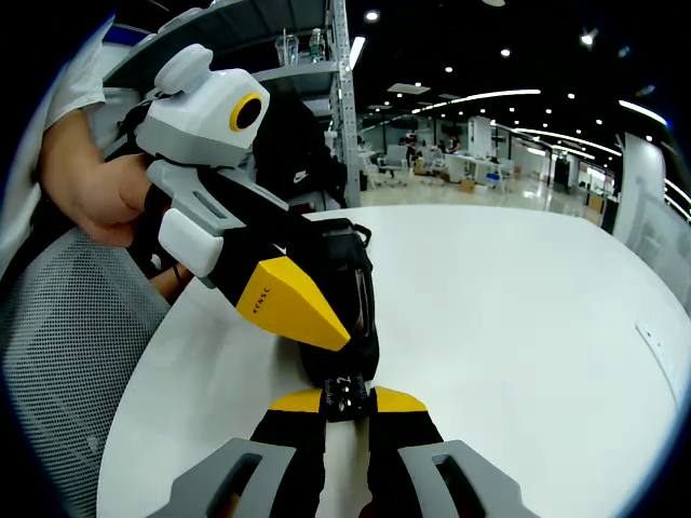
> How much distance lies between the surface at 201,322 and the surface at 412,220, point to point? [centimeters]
36.3 centimeters
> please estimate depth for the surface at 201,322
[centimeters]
19.6 centimeters
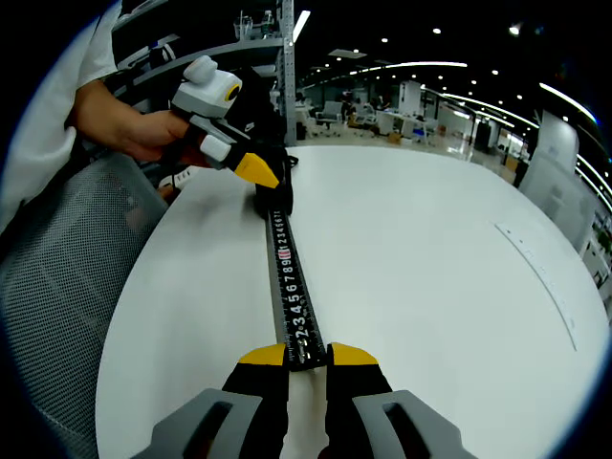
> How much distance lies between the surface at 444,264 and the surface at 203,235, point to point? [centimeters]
28.5 centimeters
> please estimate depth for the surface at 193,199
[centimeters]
31.0 centimeters
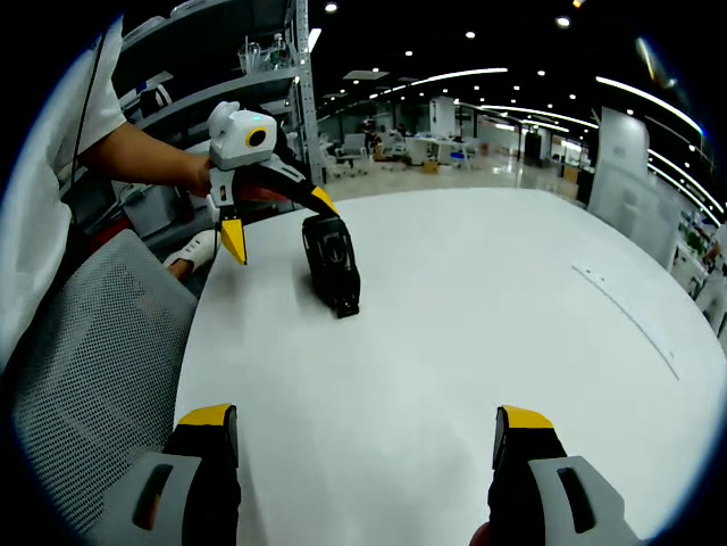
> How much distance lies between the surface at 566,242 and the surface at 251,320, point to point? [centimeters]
55.0 centimeters
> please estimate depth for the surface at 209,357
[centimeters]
20.4 centimeters
